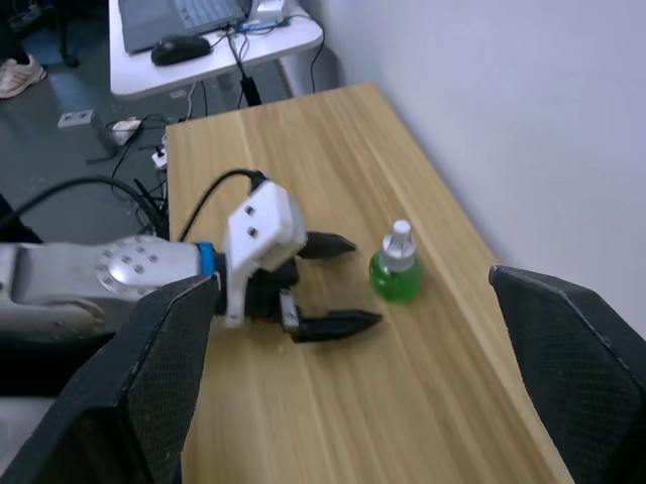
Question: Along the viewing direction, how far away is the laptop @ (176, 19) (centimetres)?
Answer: 80.1

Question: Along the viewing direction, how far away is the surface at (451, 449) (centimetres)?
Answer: 27.2

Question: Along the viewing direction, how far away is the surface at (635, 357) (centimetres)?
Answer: 6.2

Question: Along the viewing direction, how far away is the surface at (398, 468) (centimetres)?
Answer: 26.8

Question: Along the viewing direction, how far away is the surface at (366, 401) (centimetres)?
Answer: 29.6

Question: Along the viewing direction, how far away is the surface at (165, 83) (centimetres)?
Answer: 67.3

